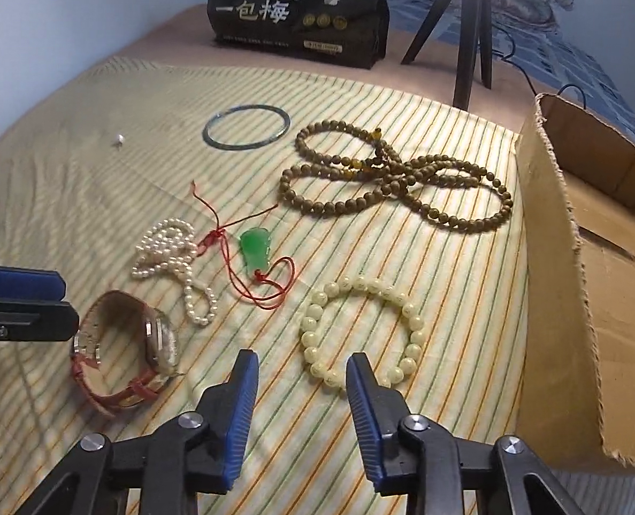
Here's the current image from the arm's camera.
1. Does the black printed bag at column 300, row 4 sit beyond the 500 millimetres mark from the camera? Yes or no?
No
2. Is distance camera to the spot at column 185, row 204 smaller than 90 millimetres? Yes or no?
No
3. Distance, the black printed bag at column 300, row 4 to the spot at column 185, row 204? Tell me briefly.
They're about 291 millimetres apart.
